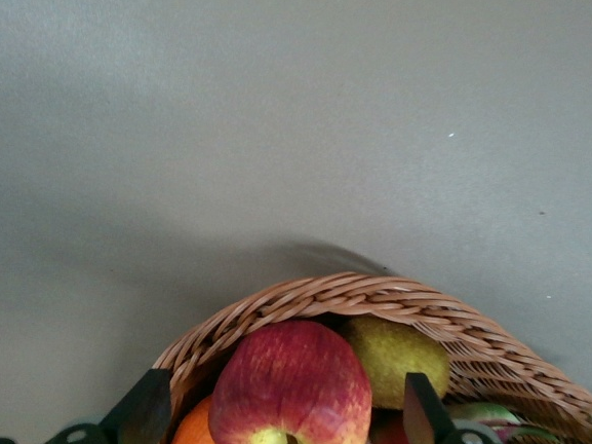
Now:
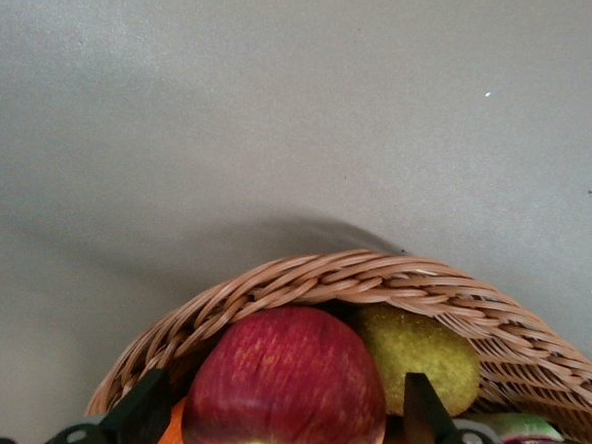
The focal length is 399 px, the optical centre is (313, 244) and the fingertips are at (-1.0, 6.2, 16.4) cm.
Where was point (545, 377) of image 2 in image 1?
[505, 372]
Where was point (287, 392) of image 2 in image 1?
[293, 388]
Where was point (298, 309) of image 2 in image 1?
[298, 323]
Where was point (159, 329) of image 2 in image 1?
[185, 342]
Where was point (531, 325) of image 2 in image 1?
[490, 329]
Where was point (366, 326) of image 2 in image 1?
[354, 334]
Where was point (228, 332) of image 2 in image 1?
[243, 343]
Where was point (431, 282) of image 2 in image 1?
[406, 296]
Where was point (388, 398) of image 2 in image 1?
[373, 392]
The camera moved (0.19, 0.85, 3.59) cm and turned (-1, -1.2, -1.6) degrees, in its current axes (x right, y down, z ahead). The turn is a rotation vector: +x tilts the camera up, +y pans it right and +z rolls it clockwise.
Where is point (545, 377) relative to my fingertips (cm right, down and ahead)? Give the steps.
Same point in image 1: (505, 372)
Lens distortion: small
Without the rotation = (505, 372) rotated by (1, 1.2, 1.6) degrees = (511, 371)
Parallax in x = 511 - 545 = -34 px
Pixels from centre = 511 - 313 = 198 px
Depth = (focal length × move right - pixels from centre × move ahead) / parallax = (399 × 0.19 - 198 × 3.59) / (-34) = (75.81 - 710.82) / (-34) = -635.01 / (-34) = 18.7 cm
Right of the camera = (x - centre x) × depth / focal length = (545 - 313) × 18.7 / 399 = 10.9 cm
Down from the camera = (y - centre y) × depth / focal length = (377 - 244) × 18.7 / 399 = 6.2 cm
From the fingertips = (right, down, depth) - fingertips = (10.9, 6.2, 18.7) - (-1.0, 6.2, 16.4) = (11.9, 0.0, 2.3) cm
Is that point where the fingertips would close? no
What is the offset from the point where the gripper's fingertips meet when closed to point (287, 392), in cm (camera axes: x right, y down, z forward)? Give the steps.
Same point in image 1: (293, 388)
Lens distortion: small
Without the rotation = (293, 388) rotated by (1, 1.2, 1.6) degrees = (298, 380)
Parallax in y = 380 - 392 = -12 px
Pixels from centre = 380 - 244 = 136 px
Depth = (focal length × move down - pixels from centre × move ahead) / parallax = (399 × 0.85 - 136 × 3.59) / (-12) = (339.15 - 488.24) / (-12) = -149.09 / (-12) = 12.4 cm
Right of the camera = (x - centre x) × depth / focal length = (287 - 313) × 12.4 / 399 = -0.8 cm
Down from the camera = (y - centre y) × depth / focal length = (392 - 244) × 12.4 / 399 = 4.6 cm
From the fingertips = (right, down, depth) - fingertips = (-0.8, 4.6, 12.4) - (-1.0, 6.2, 16.4) = (0.2, -1.6, -4.0) cm
Is that point where the fingertips would close? no
